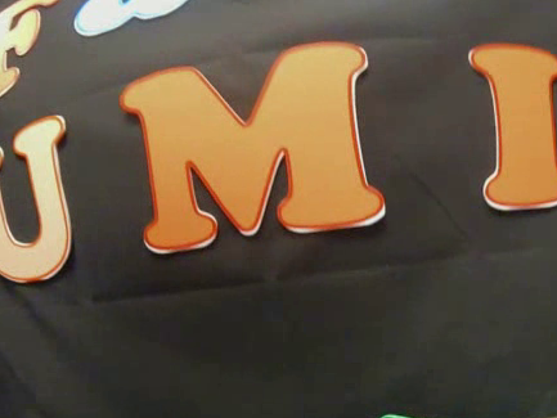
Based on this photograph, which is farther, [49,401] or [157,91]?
[49,401]

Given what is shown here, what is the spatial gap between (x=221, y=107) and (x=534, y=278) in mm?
609

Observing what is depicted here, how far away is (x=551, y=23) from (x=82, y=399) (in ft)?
4.120

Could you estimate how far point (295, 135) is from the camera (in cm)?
63.1

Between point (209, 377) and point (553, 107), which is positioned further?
point (209, 377)

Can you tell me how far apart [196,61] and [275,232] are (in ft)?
1.178

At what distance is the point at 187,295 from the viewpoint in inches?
26.79

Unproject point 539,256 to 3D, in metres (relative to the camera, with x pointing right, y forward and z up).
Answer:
(0.433, 0.591, -0.073)

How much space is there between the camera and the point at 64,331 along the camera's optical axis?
0.726 meters

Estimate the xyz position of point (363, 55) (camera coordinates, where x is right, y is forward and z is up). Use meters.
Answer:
(0.118, 0.608, 0.285)

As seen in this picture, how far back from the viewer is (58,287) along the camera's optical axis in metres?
0.716

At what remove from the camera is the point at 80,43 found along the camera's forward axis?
26.59 inches

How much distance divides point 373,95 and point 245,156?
0.222 metres

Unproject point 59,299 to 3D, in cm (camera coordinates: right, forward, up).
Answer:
(-44.0, 71.8, -17.1)

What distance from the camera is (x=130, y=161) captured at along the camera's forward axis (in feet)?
2.193

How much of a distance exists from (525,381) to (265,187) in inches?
24.53

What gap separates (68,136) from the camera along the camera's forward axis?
681 mm

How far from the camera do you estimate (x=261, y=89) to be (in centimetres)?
63.1

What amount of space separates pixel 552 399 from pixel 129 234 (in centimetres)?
88.2

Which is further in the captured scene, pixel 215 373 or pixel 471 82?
pixel 215 373

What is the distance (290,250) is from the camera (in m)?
0.651
